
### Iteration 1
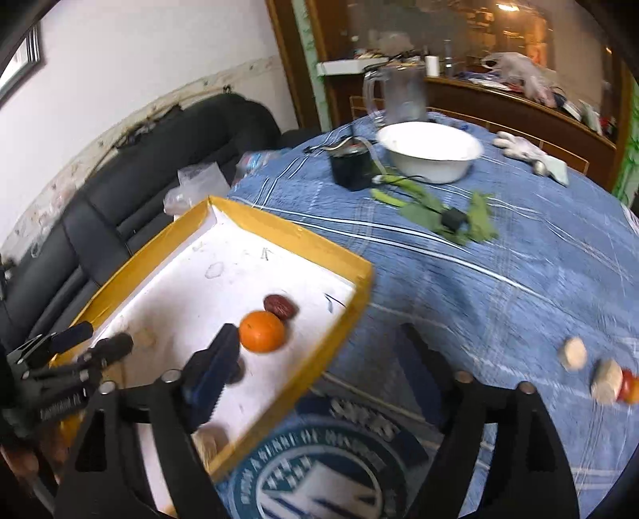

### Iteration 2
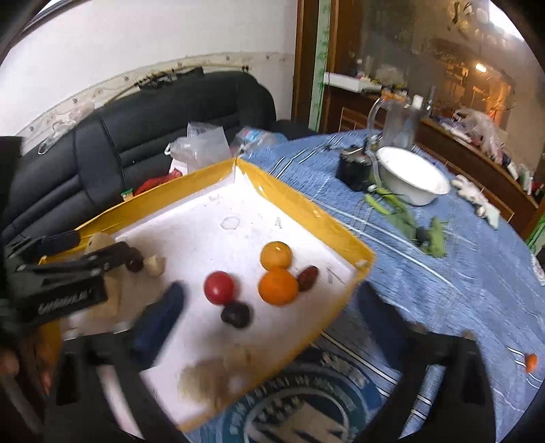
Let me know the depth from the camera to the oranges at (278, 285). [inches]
6.8 in

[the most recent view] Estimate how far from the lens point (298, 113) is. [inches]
48.8 in

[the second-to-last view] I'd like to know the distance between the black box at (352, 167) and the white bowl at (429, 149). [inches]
5.7 in

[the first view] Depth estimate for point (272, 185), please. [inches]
13.1 in

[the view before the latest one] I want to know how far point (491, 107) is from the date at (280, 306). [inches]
31.9 in

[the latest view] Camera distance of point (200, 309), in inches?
6.9 in

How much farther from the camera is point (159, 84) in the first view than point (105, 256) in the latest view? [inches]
24.1 in

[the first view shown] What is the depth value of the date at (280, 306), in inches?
7.7 in

